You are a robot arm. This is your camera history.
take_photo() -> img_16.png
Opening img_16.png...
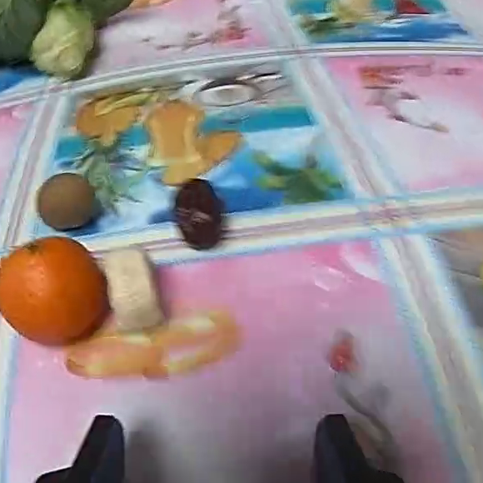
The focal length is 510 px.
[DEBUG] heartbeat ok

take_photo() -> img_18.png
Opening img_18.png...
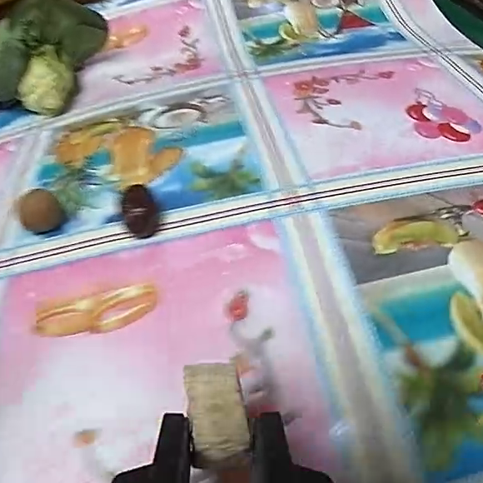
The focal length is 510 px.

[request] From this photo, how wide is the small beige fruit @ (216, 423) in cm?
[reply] 1.4 cm
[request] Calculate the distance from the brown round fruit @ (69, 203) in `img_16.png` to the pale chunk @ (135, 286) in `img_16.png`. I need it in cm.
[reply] 5.5 cm
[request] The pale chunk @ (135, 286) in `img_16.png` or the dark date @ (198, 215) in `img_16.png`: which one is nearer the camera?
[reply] the pale chunk
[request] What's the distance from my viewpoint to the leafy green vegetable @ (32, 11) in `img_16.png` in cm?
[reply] 24.1 cm
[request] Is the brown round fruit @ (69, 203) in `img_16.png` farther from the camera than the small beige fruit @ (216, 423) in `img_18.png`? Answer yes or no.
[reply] yes
